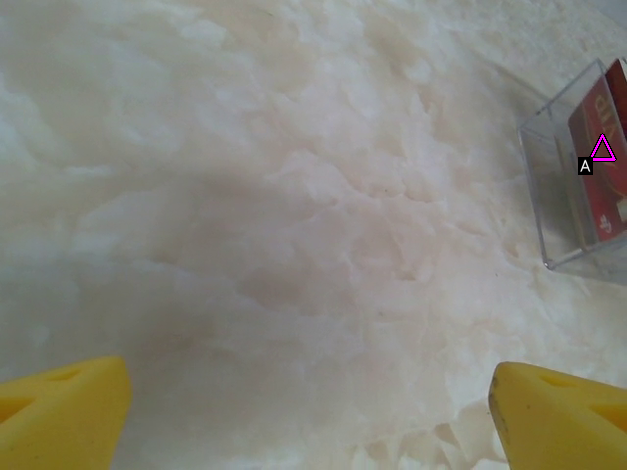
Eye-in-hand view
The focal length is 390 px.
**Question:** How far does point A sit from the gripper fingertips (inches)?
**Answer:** About 8.5 in.

